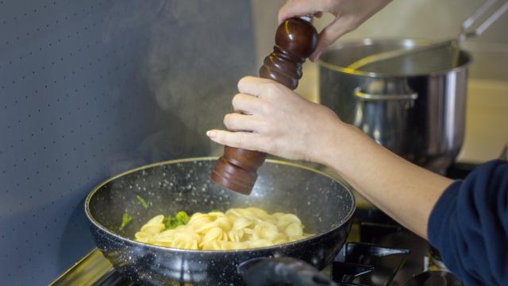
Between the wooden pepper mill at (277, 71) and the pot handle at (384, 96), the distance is 38 centimeters.
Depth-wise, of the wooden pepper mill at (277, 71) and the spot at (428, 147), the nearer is the wooden pepper mill at (277, 71).
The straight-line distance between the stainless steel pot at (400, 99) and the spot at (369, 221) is 19 centimeters.
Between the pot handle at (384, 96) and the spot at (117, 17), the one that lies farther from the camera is the pot handle at (384, 96).
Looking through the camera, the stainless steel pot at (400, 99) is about 143 centimeters away.
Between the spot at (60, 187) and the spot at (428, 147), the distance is 57 centimeters.
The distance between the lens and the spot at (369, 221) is 134 centimeters.
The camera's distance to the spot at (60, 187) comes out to 118 centimeters.
